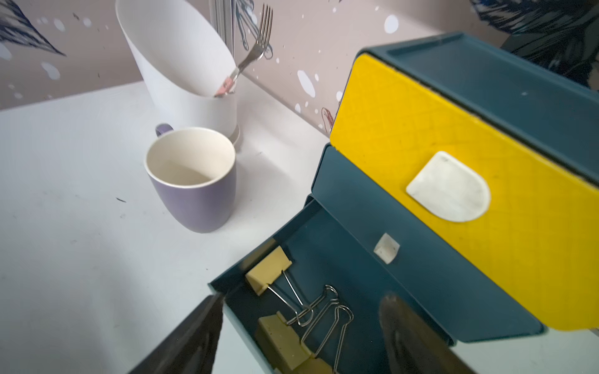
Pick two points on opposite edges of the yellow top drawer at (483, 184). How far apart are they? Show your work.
Real size ≈ 6.6 cm
Opposite edges: (440, 236), (519, 142)
Size in pixels = √((519 − 440)² + (236 − 142)²) = 123 px
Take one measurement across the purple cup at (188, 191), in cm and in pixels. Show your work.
Real size ≈ 10.7 cm
Opposite edges: (185, 226), (195, 127)
Size in pixels = √((195 − 185)² + (226 − 127)²) = 100 px
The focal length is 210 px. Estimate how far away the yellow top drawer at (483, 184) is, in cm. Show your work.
Depth = focal length × real size ÷ size in pixels = 210 × 6.6 ÷ 123 = 11.3 cm
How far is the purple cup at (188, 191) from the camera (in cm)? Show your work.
Depth = focal length × real size ÷ size in pixels = 210 × 10.7 ÷ 100 = 22.5 cm
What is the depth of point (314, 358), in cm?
21.4
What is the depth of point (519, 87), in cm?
16.0
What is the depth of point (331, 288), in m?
0.26
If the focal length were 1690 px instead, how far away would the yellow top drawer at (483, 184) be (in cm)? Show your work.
Depth = focal length × real size ÷ size in pixels = 1690 × 6.6 ÷ 123 = 90.7 cm
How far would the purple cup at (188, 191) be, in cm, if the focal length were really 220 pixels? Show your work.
Depth = focal length × real size ÷ size in pixels = 220 × 10.7 ÷ 100 = 23.5 cm
